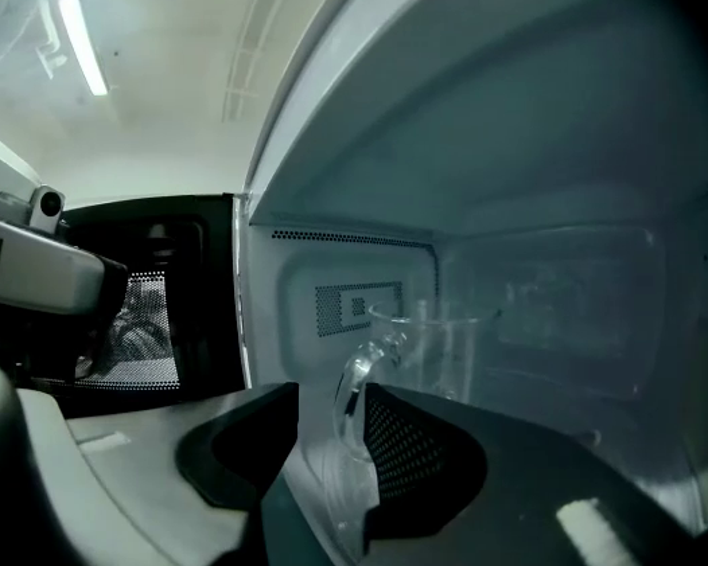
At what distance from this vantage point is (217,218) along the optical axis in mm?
138

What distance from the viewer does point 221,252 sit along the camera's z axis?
0.465ft

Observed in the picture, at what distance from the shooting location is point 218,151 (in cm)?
224.8

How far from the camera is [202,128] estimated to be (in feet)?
6.642

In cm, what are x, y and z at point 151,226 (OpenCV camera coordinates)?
(-15.8, -4.6, 11.3)

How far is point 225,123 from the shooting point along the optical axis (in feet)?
7.172

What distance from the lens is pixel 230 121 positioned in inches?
87.52

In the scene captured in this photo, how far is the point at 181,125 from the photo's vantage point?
1.832 meters

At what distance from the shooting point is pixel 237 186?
251.6 centimetres

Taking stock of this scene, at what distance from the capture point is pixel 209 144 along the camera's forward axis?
214.6cm

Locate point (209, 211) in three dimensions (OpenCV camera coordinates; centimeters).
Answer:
(-11.3, -5.8, 13.3)
